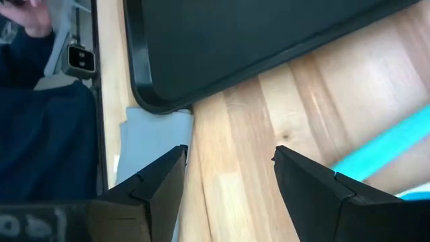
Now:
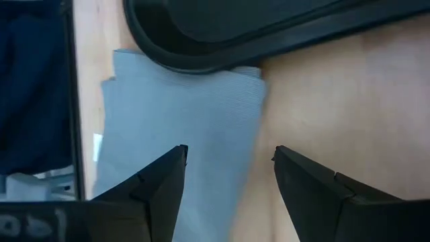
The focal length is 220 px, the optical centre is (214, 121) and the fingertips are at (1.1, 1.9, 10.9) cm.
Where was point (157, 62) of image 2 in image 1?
[147, 111]
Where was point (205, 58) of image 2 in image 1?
[168, 107]
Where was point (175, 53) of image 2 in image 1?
[155, 105]
